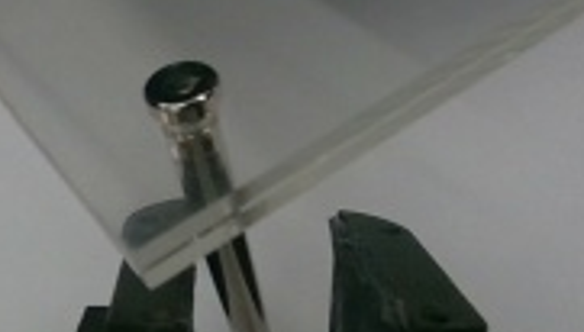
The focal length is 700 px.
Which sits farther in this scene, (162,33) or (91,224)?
(162,33)

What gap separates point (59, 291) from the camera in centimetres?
13.2

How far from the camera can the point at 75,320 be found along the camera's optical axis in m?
0.13

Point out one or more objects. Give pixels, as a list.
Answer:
- metal pin (208,162)

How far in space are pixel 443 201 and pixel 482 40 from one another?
0.05 m

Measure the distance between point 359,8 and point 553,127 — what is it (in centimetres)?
5.6

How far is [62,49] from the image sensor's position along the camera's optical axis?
6.88 inches

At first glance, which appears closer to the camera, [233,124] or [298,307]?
[298,307]

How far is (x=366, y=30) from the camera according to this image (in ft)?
0.59

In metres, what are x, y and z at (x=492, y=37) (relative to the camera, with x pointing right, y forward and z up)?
(0.047, 0.177, 0.030)

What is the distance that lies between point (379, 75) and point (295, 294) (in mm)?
61

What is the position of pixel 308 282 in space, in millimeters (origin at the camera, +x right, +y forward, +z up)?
(3, 135, -22)

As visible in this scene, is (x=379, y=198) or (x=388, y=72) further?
(x=388, y=72)

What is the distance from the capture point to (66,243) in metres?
0.14

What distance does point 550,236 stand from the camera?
143 millimetres

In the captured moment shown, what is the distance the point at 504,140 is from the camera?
0.16 m

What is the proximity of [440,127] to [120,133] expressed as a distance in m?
0.07

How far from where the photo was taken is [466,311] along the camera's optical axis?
0.244 feet
